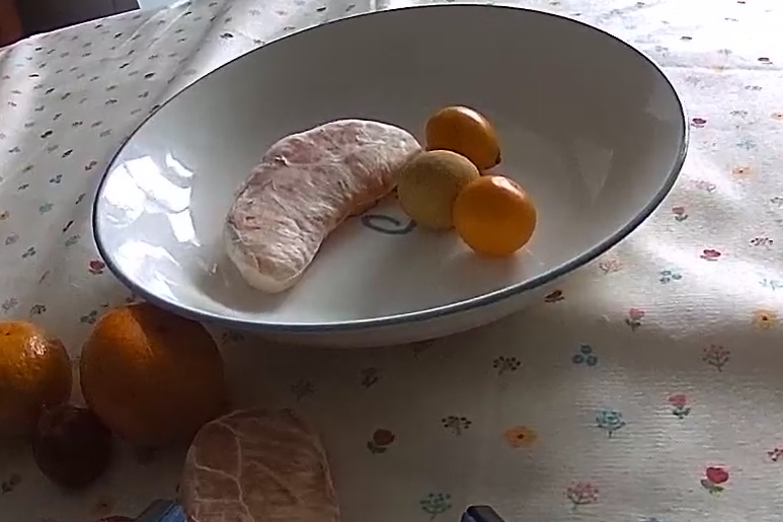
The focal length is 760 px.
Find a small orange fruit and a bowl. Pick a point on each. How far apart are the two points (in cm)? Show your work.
Small orange fruit: pixel (492, 214), depth ≈ 22.6 cm
Bowl: pixel (589, 118), depth ≈ 26.3 cm
Offset across the image ≈ 6.5 cm
Depth offset = 26.3 − 22.6 = 3.7 cm
Straight-line distance = √(offset across the image² + depth offset²) = √(6.5² + 3.7²) = 7.5 cm
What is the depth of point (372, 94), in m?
0.32
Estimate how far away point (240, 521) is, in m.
0.17
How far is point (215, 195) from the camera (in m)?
0.29
